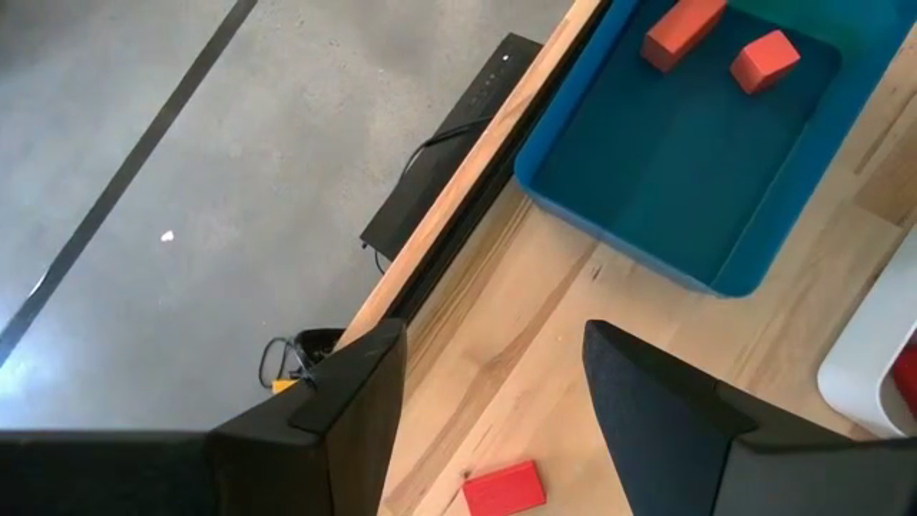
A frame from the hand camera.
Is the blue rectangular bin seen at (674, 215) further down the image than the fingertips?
No

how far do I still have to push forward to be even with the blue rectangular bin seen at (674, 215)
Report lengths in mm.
Around 274mm

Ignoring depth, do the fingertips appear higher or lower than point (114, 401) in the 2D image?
Higher

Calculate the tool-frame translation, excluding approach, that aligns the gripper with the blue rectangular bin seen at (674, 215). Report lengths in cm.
Right by 16.3cm / down by 3.8cm

